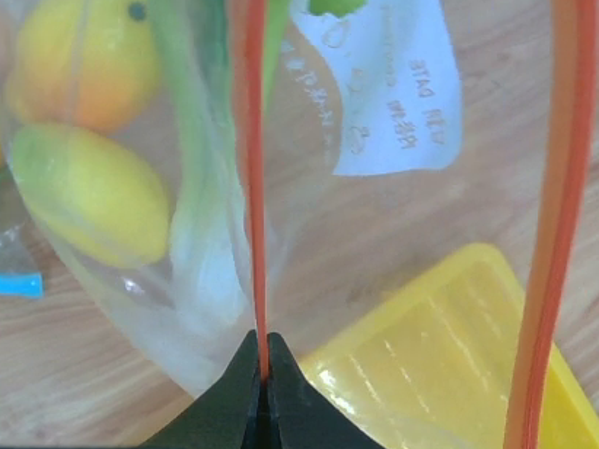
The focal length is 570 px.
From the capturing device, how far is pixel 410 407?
391 mm

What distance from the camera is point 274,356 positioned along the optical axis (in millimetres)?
122

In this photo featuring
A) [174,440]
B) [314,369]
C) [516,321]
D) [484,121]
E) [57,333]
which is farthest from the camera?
[484,121]

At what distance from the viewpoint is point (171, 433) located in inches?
3.12

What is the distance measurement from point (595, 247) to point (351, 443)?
44.2cm

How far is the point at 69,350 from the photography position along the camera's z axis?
1.113ft

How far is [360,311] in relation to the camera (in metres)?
0.396

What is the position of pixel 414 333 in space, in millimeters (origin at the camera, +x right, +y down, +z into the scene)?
(81, 77, 400)

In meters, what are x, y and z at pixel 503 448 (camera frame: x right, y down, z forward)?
(0.145, 0.159, 0.398)

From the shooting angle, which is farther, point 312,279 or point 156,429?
point 312,279

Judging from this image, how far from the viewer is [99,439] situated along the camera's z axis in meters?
0.335

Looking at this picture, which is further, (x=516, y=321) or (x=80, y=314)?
(x=516, y=321)

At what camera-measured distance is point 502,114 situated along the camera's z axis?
456 millimetres

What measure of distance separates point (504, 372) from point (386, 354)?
0.293 ft

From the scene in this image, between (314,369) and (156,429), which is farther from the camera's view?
(156,429)

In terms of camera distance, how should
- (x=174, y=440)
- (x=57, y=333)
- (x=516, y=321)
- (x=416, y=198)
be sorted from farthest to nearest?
(x=416, y=198), (x=516, y=321), (x=57, y=333), (x=174, y=440)

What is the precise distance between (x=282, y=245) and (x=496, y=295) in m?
0.144

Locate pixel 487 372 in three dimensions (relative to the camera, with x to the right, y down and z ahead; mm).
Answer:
(135, 107, 410)

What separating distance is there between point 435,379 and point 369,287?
0.263 ft

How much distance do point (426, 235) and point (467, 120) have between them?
97 mm

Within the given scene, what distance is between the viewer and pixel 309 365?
12.48 inches

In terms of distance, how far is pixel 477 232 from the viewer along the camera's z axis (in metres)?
0.433

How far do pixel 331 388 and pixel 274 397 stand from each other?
29.2cm
